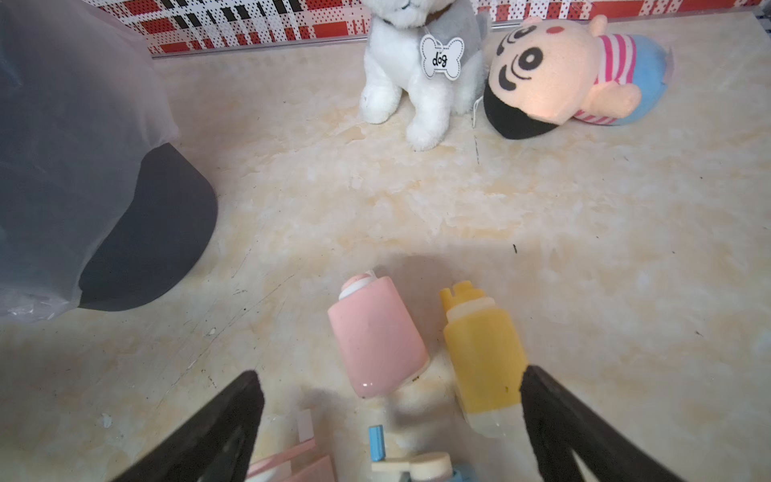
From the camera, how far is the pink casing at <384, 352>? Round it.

About 7 inches.

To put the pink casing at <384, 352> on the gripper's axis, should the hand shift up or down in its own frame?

Down.

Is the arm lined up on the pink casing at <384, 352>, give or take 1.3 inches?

no

